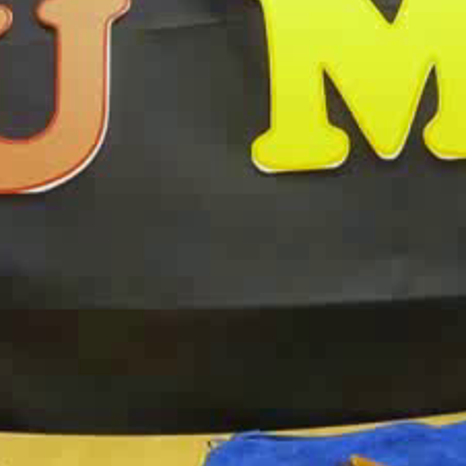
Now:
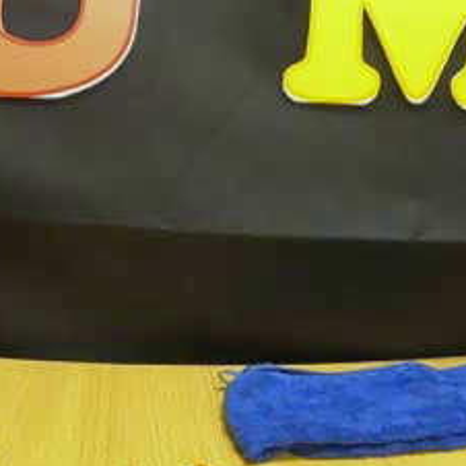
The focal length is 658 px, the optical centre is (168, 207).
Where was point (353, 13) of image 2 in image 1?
[313, 76]
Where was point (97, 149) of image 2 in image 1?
[87, 236]
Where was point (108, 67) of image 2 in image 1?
[86, 157]
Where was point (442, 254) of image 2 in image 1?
[437, 308]
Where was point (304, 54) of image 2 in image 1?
[269, 124]
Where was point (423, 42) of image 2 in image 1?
[388, 94]
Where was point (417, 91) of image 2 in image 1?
[389, 147]
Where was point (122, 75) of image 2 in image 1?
[100, 163]
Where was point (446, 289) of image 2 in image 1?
[453, 346]
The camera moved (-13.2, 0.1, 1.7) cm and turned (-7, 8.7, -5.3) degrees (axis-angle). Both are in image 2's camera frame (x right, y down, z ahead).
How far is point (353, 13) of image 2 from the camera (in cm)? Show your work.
Same point in image 1: (313, 76)
Lens distortion: too large to triangulate
Depth by eye: about 69.9 cm
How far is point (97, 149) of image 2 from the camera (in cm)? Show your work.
Same point in image 1: (87, 236)
Lens distortion: too large to triangulate
Depth by eye: about 72.1 cm
